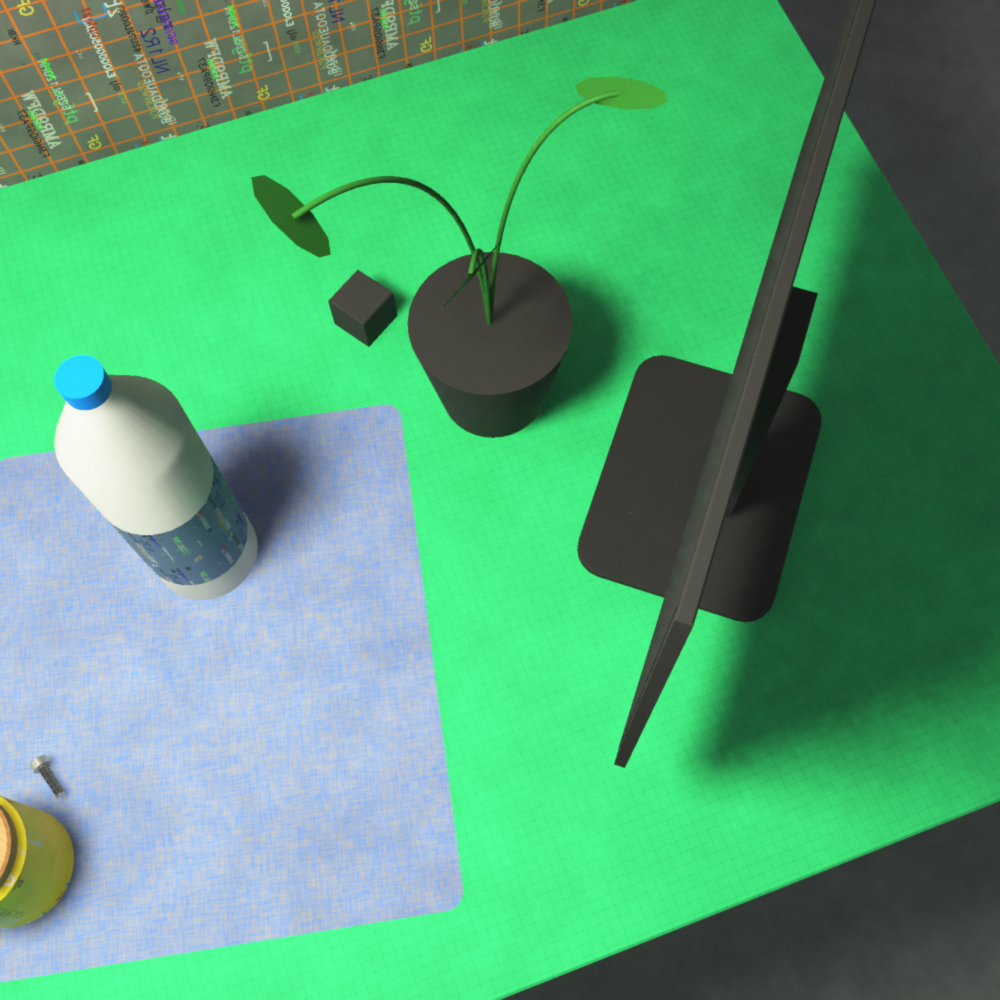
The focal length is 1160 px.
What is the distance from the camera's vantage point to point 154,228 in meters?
1.13

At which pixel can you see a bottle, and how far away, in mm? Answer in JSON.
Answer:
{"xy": [152, 479], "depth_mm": 769}

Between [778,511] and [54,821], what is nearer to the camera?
[54,821]

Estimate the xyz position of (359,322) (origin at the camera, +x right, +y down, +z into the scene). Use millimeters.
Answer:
(-125, -158, 1037)

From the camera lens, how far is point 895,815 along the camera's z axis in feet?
2.97

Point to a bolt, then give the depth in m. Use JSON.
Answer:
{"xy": [47, 774], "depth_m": 0.917}

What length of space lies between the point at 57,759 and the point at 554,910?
0.41 metres

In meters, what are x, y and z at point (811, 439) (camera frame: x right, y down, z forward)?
(0.272, -0.053, 1.018)

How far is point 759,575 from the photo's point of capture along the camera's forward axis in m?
0.97

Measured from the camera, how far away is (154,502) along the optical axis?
79.4 centimetres

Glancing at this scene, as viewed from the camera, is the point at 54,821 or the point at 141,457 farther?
the point at 54,821

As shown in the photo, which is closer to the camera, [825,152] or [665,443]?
[825,152]

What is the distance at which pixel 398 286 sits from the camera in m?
1.10

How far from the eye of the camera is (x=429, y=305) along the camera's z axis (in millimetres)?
949

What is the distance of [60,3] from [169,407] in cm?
44.7

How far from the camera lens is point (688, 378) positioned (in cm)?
104.3

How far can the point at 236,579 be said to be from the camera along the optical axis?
973 millimetres

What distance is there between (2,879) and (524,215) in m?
0.73

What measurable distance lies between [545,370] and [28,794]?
529 millimetres
